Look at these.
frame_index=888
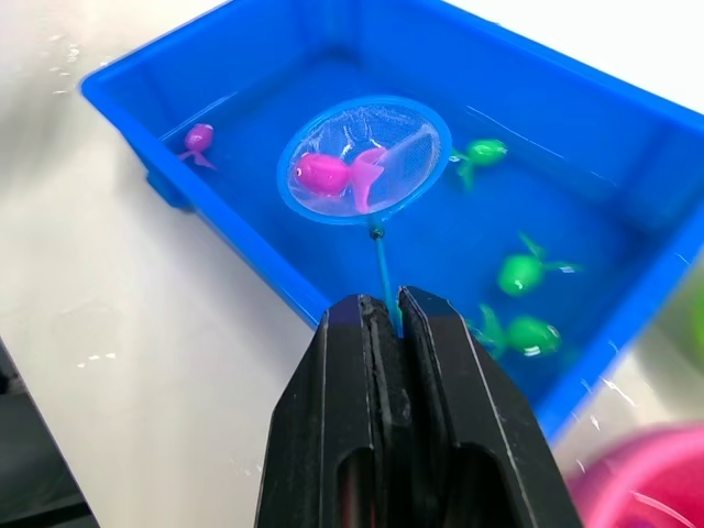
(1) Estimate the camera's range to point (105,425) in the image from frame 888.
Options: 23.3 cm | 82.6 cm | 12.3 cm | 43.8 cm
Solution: 23.3 cm
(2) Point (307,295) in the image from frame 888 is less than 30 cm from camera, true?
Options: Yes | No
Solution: Yes
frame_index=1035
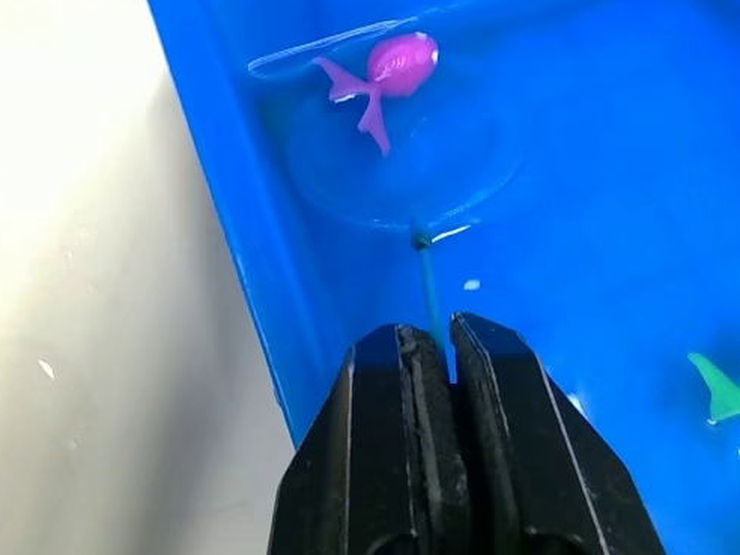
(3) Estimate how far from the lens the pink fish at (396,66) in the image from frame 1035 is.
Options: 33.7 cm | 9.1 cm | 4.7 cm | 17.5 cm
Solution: 17.5 cm
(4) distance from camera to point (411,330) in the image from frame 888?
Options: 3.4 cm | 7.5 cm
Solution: 7.5 cm
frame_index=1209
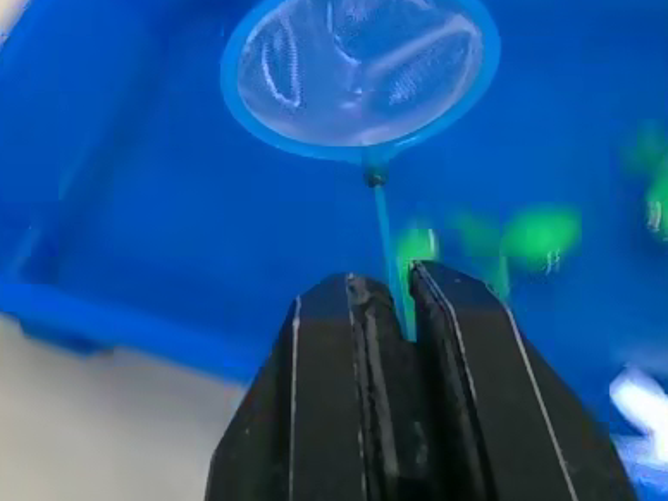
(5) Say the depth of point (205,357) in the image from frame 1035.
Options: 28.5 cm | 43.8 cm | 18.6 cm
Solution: 18.6 cm
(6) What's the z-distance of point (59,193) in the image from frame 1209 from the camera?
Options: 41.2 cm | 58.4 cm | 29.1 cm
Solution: 29.1 cm
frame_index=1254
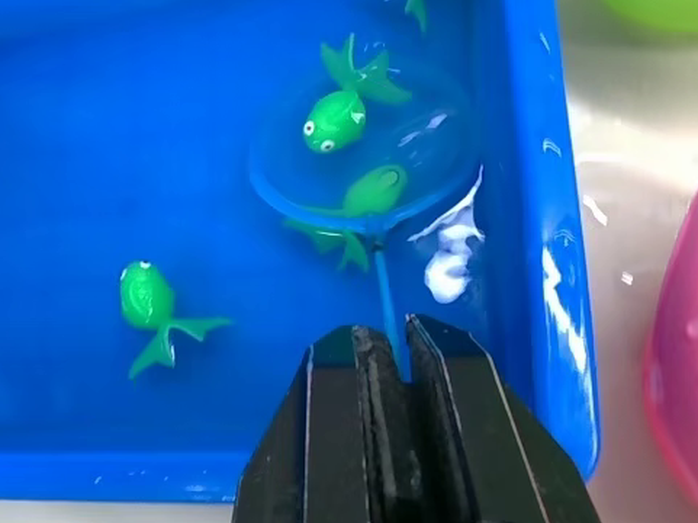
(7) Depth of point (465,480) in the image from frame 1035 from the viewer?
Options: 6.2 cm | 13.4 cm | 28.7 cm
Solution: 6.2 cm
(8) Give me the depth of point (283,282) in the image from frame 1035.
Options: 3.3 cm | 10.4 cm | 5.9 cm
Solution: 10.4 cm
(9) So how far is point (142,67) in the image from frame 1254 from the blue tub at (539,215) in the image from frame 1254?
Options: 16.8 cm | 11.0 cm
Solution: 16.8 cm
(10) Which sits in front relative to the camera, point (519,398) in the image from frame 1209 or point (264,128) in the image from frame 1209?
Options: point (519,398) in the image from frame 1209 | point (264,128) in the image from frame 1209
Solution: point (519,398) in the image from frame 1209
